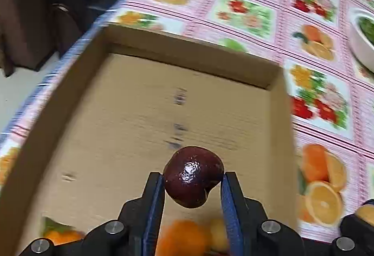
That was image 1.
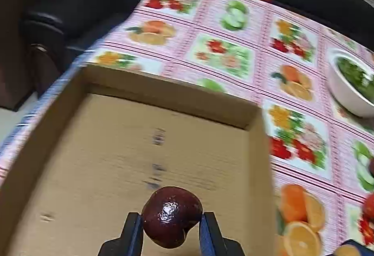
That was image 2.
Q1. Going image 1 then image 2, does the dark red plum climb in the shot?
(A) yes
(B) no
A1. (B)

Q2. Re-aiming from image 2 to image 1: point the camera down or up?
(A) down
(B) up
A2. (A)

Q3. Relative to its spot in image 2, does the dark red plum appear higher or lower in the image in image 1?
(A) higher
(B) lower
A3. (A)

